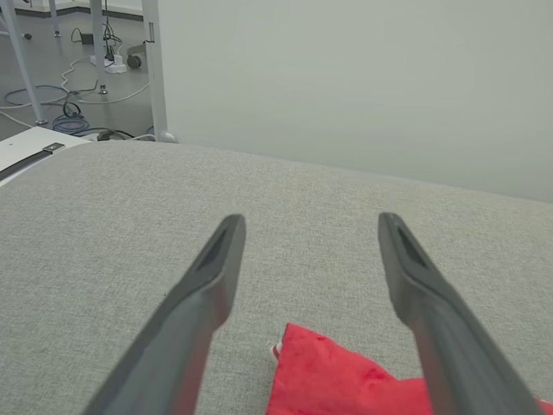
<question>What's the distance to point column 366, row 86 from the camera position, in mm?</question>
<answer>598 mm</answer>
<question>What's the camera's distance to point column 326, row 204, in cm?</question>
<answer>36.6 cm</answer>
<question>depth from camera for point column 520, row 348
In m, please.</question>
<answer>0.241 m</answer>
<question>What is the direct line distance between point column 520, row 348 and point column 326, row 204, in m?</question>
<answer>0.211 m</answer>
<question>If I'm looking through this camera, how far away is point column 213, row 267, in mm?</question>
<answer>81 mm</answer>
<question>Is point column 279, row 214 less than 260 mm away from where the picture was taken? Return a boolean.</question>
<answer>False</answer>
